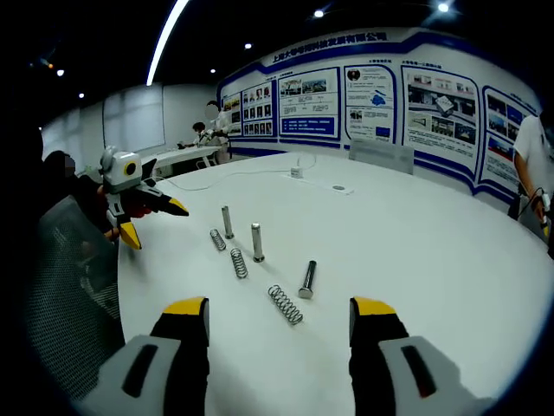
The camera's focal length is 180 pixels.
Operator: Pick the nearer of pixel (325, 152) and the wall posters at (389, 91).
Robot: The wall posters at (389, 91), I think.
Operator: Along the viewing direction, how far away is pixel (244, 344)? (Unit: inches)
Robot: I'd say 5.6 inches.
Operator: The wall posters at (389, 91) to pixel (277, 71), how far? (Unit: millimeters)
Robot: Around 1952 millimeters, point to point.
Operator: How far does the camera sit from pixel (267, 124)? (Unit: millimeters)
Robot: Looks like 3088 millimeters.
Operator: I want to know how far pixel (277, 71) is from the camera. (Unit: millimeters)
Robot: I'd estimate 2441 millimeters.
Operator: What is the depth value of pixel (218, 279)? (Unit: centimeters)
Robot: Close to 22.4 centimeters.
